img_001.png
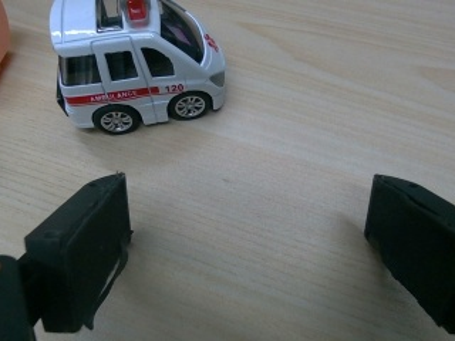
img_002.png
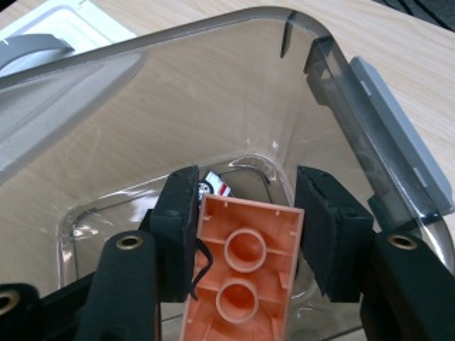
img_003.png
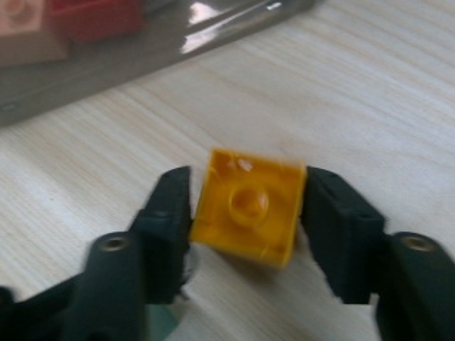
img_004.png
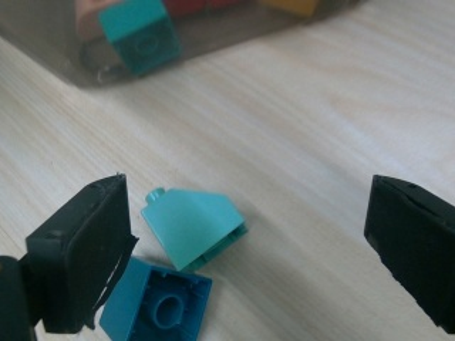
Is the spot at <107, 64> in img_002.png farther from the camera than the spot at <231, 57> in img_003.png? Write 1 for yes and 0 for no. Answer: 1
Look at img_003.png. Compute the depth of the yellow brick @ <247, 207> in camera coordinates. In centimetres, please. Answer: 9.1 centimeters
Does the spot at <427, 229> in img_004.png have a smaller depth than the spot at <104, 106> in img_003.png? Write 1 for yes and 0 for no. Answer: 1
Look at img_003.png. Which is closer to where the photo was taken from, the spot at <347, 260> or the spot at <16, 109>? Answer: the spot at <347, 260>
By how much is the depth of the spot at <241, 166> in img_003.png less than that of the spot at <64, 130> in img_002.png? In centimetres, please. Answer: 11.3 centimeters
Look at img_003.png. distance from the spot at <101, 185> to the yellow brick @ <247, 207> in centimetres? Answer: 7.1 centimeters
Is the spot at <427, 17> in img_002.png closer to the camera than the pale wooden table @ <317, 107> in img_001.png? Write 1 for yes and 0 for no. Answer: 0
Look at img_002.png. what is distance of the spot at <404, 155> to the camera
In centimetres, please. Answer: 12.4 centimeters
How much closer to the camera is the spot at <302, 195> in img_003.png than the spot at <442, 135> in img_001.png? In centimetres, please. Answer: 3.0 centimeters
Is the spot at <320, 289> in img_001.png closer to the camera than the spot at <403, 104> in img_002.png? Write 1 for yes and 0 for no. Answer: 1
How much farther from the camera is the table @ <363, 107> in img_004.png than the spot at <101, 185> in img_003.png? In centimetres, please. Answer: 3.0 centimeters
